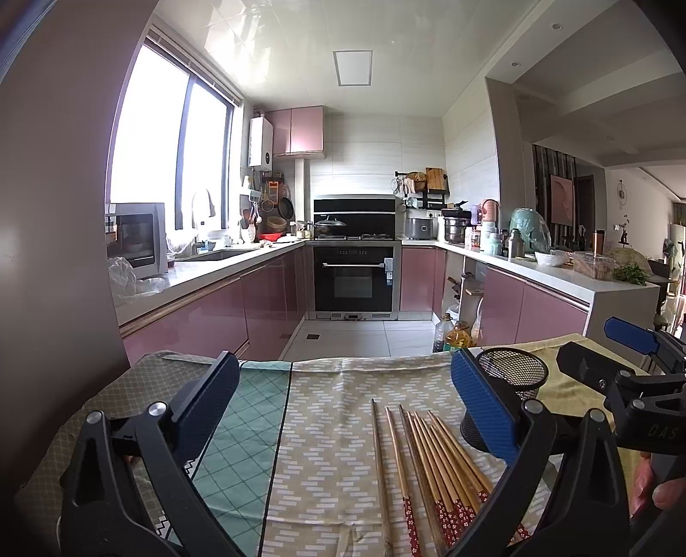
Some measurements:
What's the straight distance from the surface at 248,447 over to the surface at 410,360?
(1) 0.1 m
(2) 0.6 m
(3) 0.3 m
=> (3)
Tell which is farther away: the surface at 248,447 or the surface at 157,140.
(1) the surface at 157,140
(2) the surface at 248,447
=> (1)
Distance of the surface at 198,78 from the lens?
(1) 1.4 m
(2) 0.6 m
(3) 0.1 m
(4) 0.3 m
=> (1)
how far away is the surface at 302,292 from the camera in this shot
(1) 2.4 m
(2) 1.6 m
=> (1)
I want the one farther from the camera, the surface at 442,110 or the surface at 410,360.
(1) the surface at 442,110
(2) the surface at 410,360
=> (1)
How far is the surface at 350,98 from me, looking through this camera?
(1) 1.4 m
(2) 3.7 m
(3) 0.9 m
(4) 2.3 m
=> (4)
